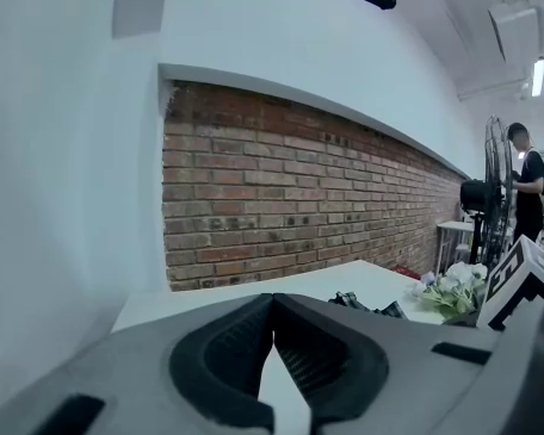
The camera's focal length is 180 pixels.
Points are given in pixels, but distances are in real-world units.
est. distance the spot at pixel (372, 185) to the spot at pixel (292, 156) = 59.2 centimeters
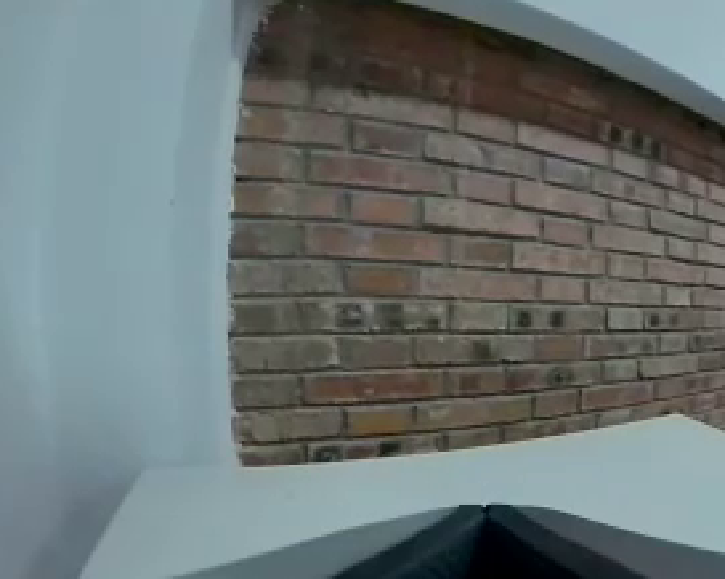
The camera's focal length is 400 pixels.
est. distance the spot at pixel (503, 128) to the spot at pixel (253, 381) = 61.7 centimeters
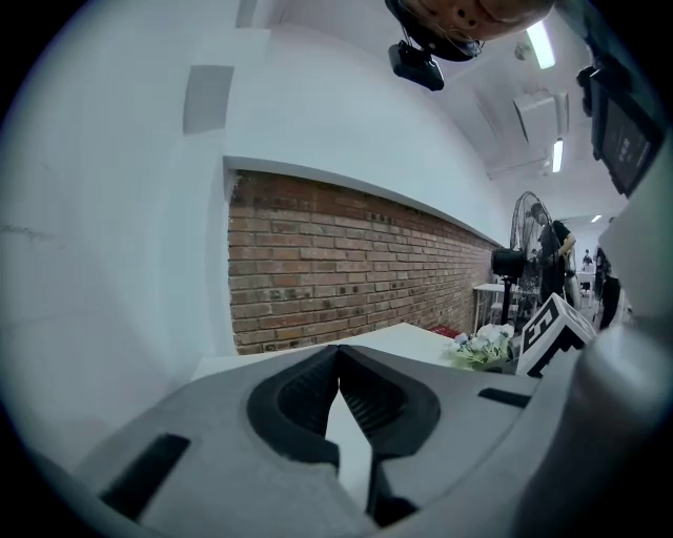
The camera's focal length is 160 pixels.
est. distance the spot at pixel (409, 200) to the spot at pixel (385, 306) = 66.4 centimeters
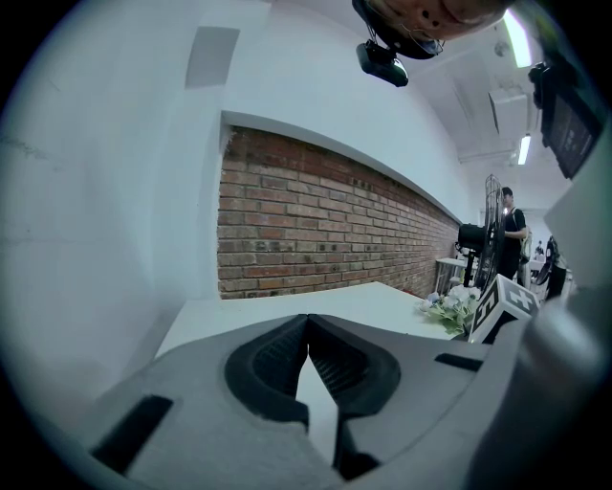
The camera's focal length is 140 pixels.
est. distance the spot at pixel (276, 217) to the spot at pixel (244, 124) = 43.4 centimeters
